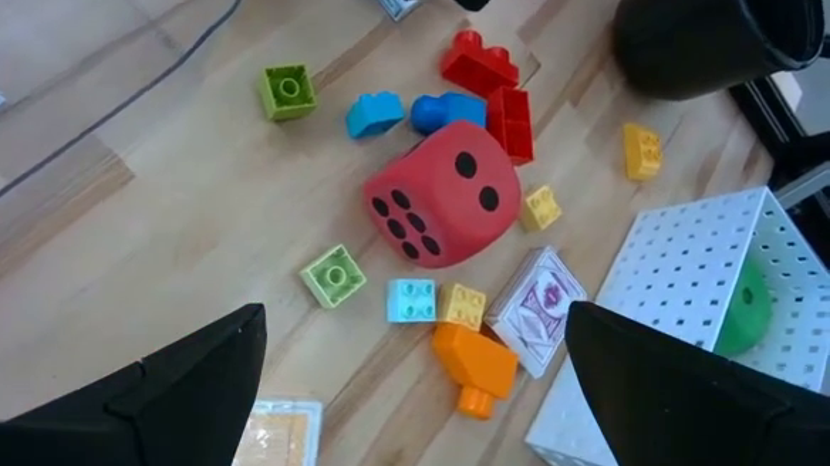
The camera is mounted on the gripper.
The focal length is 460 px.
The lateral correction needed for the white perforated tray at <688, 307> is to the right.
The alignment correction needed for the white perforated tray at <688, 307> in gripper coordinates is 23.5 centimetres right and 11.9 centimetres down.
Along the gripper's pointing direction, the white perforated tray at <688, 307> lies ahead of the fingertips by 22.7 centimetres.
